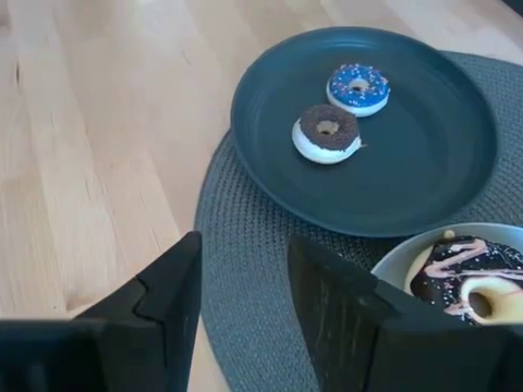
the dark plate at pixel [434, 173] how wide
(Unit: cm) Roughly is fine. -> Approximately 19cm.
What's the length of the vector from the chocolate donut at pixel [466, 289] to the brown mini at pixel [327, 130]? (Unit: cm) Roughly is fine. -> Approximately 14cm.
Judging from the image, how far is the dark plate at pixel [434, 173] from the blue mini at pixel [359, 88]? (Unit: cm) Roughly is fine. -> Approximately 9cm.
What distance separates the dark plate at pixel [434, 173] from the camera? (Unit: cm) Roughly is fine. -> Approximately 26cm.
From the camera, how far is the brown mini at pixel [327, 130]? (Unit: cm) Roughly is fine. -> Approximately 27cm.
